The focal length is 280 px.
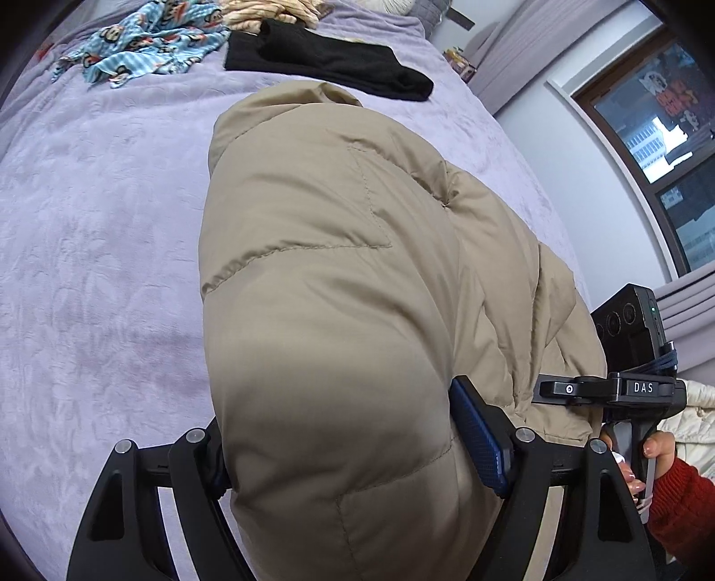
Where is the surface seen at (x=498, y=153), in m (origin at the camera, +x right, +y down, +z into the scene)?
(0.376, -0.407, 0.598)

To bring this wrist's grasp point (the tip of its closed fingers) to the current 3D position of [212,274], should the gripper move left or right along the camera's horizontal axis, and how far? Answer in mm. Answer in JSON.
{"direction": "left", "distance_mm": 53}

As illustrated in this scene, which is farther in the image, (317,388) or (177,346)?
(177,346)

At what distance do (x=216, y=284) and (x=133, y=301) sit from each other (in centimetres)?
18.5

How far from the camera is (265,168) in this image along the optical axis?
103 mm

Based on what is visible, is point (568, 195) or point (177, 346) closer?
point (177, 346)

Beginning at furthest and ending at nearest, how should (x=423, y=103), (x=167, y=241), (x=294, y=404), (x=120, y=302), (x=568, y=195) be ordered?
1. (x=568, y=195)
2. (x=423, y=103)
3. (x=167, y=241)
4. (x=120, y=302)
5. (x=294, y=404)

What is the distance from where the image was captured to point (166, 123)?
255 mm

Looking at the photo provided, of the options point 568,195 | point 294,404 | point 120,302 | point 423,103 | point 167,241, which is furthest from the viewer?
point 568,195

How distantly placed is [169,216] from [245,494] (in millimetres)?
275

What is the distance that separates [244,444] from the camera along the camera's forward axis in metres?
0.06

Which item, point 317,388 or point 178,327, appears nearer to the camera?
point 317,388

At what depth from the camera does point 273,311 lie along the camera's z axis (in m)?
0.07

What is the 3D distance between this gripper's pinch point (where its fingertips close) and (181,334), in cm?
17.1

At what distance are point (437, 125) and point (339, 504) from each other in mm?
671

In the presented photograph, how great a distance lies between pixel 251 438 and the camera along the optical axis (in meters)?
0.06

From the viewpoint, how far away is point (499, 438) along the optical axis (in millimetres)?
72

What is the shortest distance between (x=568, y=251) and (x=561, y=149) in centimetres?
85.3

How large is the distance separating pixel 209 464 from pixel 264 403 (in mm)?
29

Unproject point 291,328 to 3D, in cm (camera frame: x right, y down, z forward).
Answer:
(-1.7, 0.6, 6.9)

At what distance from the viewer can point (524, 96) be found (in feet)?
3.35

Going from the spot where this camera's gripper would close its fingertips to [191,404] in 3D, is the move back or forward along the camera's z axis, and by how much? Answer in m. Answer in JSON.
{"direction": "forward", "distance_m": 0.057}

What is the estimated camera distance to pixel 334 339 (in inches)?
2.76

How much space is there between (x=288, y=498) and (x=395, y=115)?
0.59 meters

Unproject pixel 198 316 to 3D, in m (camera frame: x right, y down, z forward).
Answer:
(-0.143, 0.010, 0.217)

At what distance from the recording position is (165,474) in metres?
0.05

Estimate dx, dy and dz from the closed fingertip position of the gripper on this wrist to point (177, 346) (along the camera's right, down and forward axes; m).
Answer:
(-0.156, 0.001, 0.069)
